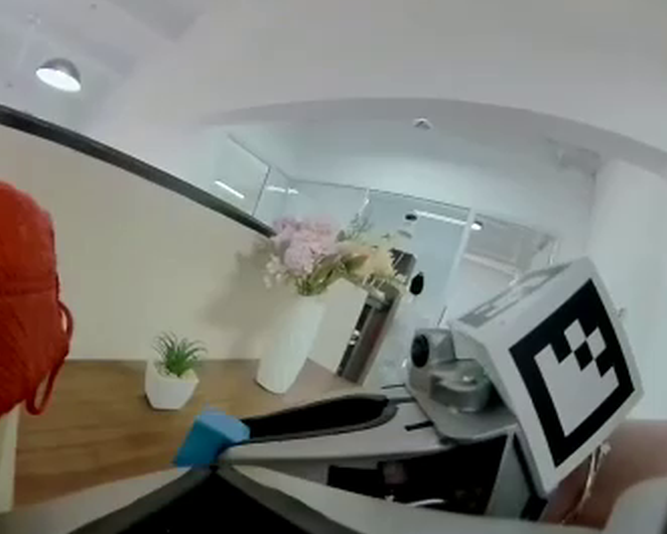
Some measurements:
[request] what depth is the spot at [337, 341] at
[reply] 99.2 cm
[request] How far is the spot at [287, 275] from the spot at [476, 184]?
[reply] 351.9 cm
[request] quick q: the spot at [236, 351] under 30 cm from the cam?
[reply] No
